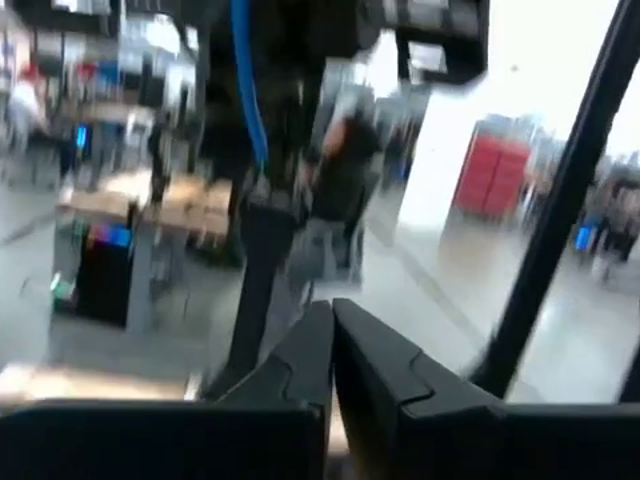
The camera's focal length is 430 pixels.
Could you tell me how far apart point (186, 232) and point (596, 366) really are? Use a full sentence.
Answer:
The segment joining point (186, 232) and point (596, 366) has a length of 3.02 m.
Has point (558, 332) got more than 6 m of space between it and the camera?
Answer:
no
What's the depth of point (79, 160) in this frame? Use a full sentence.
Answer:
Point (79, 160) sits 4.05 m from the camera.
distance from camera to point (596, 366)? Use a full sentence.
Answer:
From where the picture was taken, point (596, 366) is about 3.18 m away.
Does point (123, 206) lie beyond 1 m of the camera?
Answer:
yes
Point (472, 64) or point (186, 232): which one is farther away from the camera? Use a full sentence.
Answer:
Seen from the camera, of point (472, 64) and point (186, 232) the further one is point (186, 232).
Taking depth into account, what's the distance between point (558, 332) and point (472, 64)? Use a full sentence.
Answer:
The estimated distance from point (472, 64) to point (558, 332) is 3.99 m.
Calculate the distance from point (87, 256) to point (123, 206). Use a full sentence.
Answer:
Going straight from point (87, 256) to point (123, 206) covers 0.49 m.
